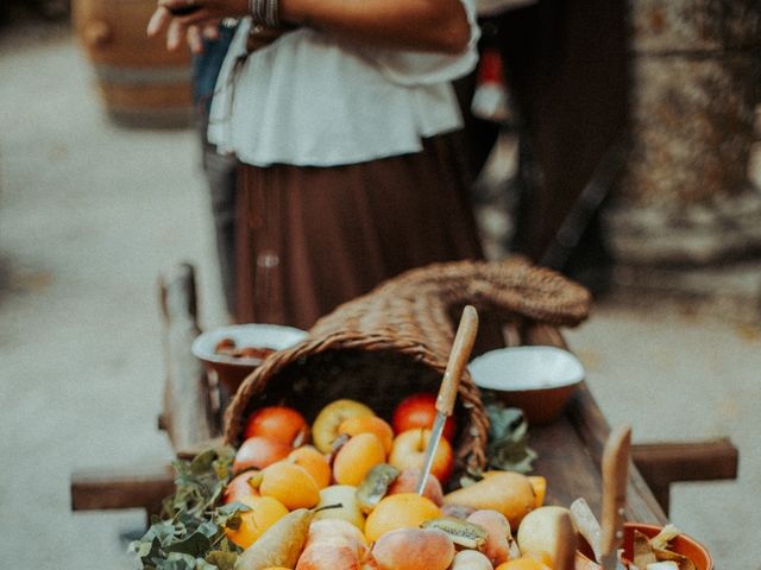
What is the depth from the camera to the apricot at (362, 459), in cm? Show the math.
Edge pixels: (333, 480), (380, 439)
Actual size across the line of sight ≈ 7.5 cm
Apparent size = √((380 − 333)² + (480 − 439)²) = 62 px
Focal length ≈ 1030 px
Depth = focal length × actual size / apparent size = 1030 × 7.5 / 62 = 124.6 cm
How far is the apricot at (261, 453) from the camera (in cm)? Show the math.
Edge pixels: (234, 458), (290, 448)
Actual size across the line of sight ≈ 7.2 cm
Apparent size = √((290 − 234)² + (458 − 448)²) = 57 px
Depth = focal length × actual size / apparent size = 1030 × 7.2 / 57 = 130.1 cm
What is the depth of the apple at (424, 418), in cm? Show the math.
Edge pixels: (391, 420), (455, 420)
Actual size across the line of sight ≈ 8.6 cm
Apparent size = 455 − 391 = 64 px
Depth = focal length × actual size / apparent size = 1030 × 8.6 / 64 = 138.4 cm
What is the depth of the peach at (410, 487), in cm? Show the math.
Edge pixels: (390, 486), (443, 498)
Actual size across the line of sight ≈ 6.3 cm
Apparent size = √((443 − 390)² + (498 − 486)²) = 54 px
Depth = focal length × actual size / apparent size = 1030 × 6.3 / 54 = 120.2 cm
